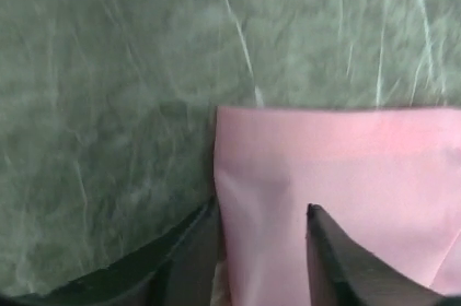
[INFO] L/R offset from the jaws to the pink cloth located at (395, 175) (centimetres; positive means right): 6
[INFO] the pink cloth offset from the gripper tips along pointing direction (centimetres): 4
